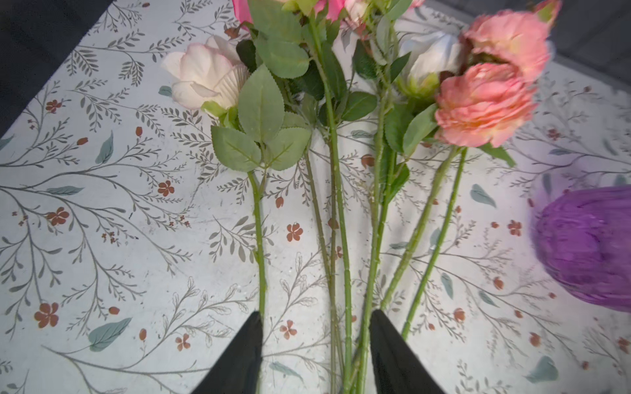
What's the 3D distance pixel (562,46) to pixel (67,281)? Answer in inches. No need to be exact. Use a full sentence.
The distance of pixel (562,46) from pixel (67,281) is about 25 in.

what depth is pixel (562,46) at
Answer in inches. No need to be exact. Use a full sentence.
In this image, the depth of pixel (562,46) is roughly 13 in.

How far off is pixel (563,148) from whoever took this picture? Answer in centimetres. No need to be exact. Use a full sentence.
The z-distance from the camera to pixel (563,148) is 27 cm.

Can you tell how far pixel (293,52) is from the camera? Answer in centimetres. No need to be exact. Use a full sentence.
The distance from the camera to pixel (293,52) is 21 cm.

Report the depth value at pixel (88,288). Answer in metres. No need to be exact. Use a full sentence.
The estimated depth of pixel (88,288) from the camera is 0.19 m.

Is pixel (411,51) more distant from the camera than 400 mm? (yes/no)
no

